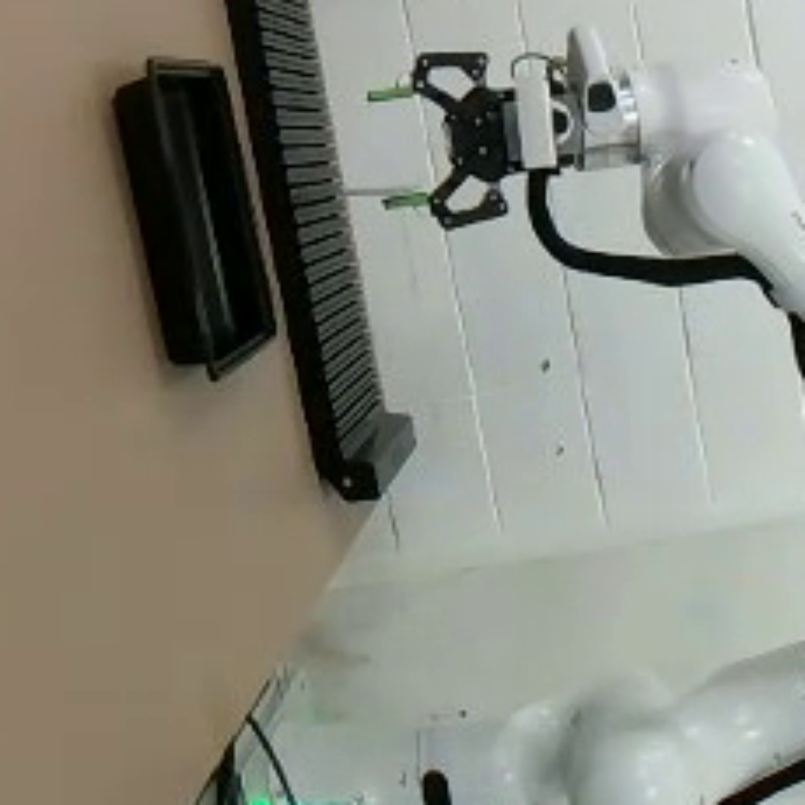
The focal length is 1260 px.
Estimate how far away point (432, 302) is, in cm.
213.2
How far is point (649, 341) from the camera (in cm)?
210.2
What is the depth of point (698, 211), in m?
1.034
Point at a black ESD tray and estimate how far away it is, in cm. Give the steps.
Pixel: (173, 113)
Endpoints: (164, 62), (226, 371)
Apparent size = sqrt((226 - 164)**2 + (371 - 62)**2) = 315 px
Actual size ~ 19.0 cm
Depth = focal length * actual size / apparent size = 1260 * 19.0 / 315 = 76.0 cm
